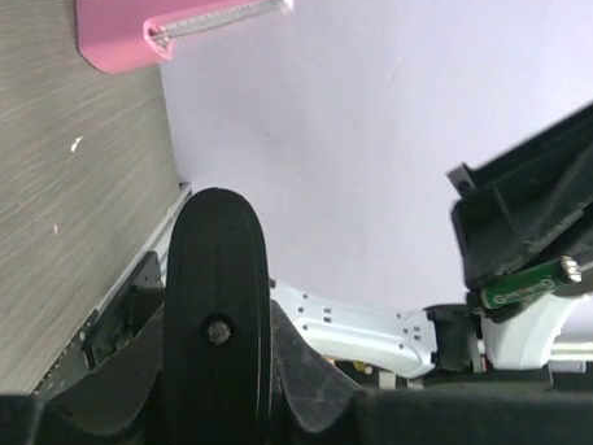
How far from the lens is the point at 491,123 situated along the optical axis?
2.573ft

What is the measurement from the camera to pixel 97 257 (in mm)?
531

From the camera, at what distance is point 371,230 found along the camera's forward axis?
85.3cm

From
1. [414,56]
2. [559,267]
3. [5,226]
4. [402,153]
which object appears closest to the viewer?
[559,267]

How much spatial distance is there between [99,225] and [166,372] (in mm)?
492

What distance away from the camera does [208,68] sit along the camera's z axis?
76.8 centimetres

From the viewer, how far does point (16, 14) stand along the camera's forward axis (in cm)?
40.8

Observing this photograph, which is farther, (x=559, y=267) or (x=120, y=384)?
(x=559, y=267)

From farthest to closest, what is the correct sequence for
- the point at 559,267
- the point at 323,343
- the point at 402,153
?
1. the point at 402,153
2. the point at 323,343
3. the point at 559,267

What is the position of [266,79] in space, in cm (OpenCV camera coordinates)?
(-4.3, -19.5, 77.3)

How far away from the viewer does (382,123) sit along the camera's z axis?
791mm

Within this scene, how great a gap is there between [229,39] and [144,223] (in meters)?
0.280

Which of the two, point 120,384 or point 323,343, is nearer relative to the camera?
point 120,384

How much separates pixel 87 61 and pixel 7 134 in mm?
164

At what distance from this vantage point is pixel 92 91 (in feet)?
1.758

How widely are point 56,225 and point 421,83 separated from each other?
515 millimetres

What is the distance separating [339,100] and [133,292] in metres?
0.387

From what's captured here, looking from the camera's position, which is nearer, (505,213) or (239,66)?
(505,213)

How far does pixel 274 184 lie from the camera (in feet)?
2.729

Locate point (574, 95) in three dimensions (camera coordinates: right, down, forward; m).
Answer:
(0.353, -0.163, 0.767)

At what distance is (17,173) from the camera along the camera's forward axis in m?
0.400

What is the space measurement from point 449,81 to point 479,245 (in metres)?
0.551

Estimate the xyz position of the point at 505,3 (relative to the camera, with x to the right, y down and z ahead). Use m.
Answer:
(0.253, -0.269, 0.726)
